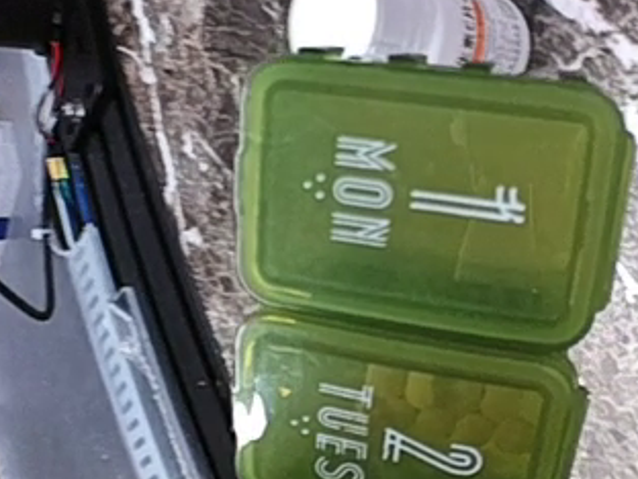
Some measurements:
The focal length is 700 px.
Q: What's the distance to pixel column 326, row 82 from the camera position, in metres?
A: Roughly 0.072 m.
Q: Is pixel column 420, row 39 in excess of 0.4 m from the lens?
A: no
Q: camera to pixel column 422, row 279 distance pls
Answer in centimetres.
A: I'd say 7.3 cm.
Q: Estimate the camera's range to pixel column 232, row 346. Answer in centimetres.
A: Close to 29.7 cm.
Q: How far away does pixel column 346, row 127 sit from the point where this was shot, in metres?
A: Pixel column 346, row 127 sits about 0.072 m away.
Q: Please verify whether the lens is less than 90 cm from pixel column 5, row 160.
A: yes
